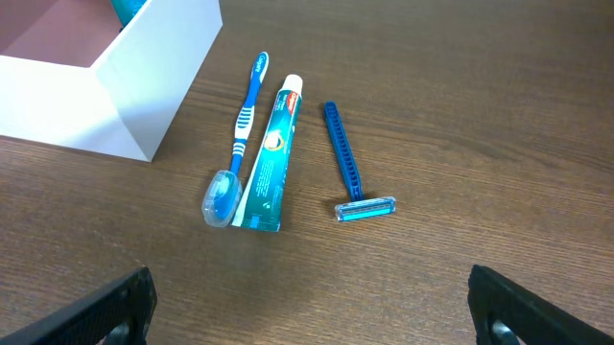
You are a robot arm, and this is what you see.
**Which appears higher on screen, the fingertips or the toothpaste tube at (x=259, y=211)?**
the toothpaste tube at (x=259, y=211)

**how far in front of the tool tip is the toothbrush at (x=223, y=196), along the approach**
~0.114m

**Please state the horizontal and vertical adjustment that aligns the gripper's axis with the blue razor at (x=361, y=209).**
0.039m to the right, 0.044m down

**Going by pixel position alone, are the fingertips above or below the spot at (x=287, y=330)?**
above

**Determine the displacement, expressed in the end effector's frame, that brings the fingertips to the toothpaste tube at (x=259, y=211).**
0.032m to the left, 0.046m down, 0.117m forward

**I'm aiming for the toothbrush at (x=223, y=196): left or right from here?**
left

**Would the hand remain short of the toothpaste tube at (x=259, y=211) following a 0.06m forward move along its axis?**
yes

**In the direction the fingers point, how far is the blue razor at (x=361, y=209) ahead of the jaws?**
~0.117m

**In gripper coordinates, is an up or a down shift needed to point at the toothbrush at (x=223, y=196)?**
down

